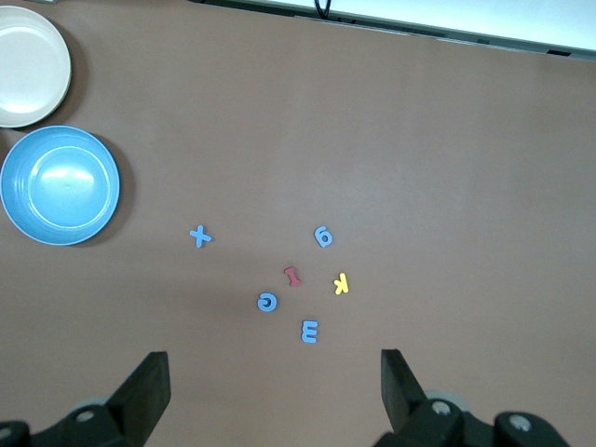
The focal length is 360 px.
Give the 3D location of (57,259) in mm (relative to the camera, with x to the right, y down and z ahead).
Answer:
(-418, 59, 614)

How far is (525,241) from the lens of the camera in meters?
0.606

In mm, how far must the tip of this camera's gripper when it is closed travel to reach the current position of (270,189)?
463

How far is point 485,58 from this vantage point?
60.3 centimetres

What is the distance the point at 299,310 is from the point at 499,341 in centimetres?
34.5

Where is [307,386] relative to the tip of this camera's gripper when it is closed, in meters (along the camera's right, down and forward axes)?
(0.024, 0.216, 0.448)

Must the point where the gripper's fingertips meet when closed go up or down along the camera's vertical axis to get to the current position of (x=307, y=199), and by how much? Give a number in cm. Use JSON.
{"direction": "up", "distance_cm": 10.2}

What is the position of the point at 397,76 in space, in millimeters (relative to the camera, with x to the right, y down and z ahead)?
(164, -250, 606)

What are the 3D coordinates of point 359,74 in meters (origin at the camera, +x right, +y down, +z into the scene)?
(0.101, -0.253, 0.606)

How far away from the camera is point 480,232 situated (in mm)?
606

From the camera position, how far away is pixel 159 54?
609mm

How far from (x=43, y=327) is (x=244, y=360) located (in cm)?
35.2

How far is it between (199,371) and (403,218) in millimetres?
434

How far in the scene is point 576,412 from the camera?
0.607m

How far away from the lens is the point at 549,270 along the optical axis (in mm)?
606

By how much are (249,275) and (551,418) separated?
570 millimetres

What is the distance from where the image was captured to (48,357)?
2.020 feet

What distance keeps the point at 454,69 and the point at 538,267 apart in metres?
0.365

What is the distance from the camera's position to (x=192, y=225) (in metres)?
0.611

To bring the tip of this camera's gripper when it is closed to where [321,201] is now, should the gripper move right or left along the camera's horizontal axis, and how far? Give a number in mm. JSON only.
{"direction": "right", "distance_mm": 47}

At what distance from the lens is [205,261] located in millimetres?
612

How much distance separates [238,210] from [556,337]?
58.1cm
